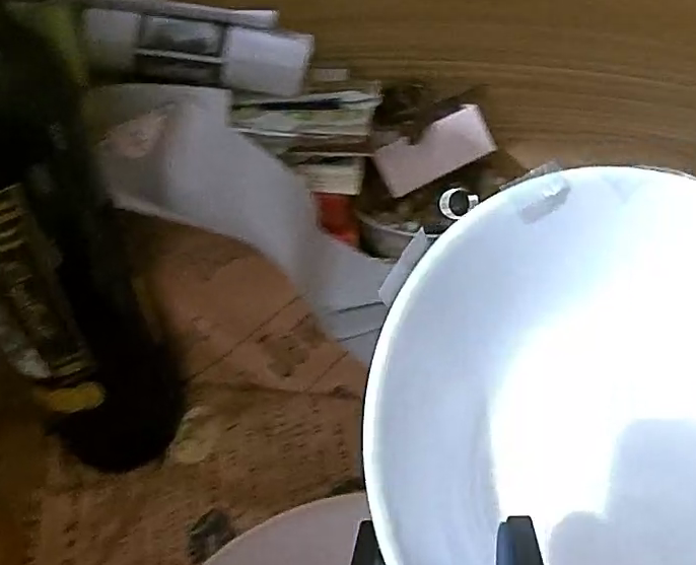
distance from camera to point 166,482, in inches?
10.8 inches

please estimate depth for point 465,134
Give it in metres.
0.373 metres

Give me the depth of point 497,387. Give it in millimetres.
151 millimetres

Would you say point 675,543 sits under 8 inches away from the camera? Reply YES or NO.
YES

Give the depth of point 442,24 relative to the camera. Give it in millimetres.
399 millimetres

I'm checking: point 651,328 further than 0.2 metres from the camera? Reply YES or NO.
NO

